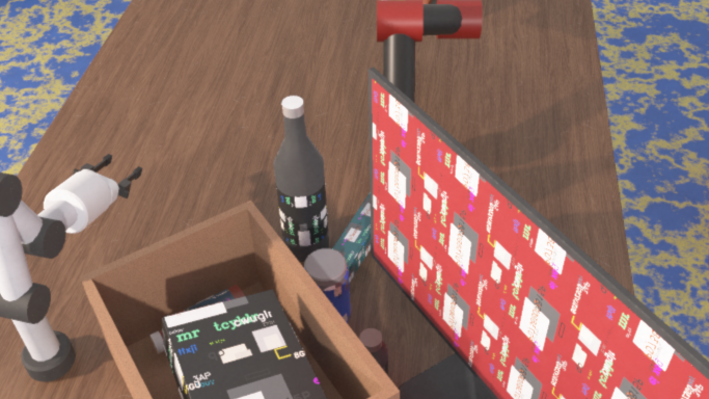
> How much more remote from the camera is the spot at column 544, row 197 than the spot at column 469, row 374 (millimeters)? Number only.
259
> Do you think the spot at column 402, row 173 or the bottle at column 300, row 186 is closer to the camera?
spot at column 402, row 173
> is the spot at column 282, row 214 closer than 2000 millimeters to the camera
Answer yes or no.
Yes
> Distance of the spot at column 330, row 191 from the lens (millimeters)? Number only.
1405
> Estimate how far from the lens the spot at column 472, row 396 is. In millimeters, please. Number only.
1098
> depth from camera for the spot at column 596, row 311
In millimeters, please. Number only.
739
